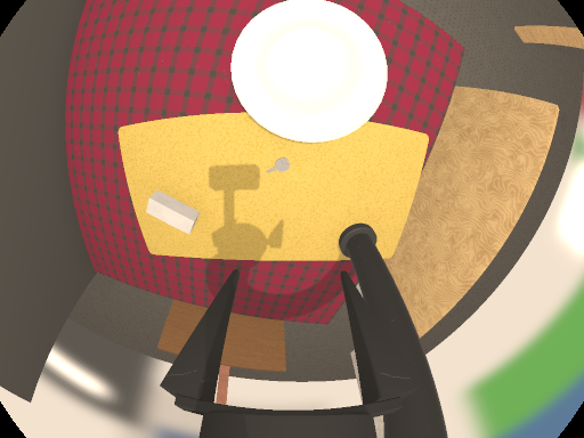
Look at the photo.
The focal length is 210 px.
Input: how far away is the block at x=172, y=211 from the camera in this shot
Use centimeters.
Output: Roughly 37.9 cm
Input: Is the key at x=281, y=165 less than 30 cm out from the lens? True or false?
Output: False
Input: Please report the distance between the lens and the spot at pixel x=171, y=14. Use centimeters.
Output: Roughly 21.2 cm
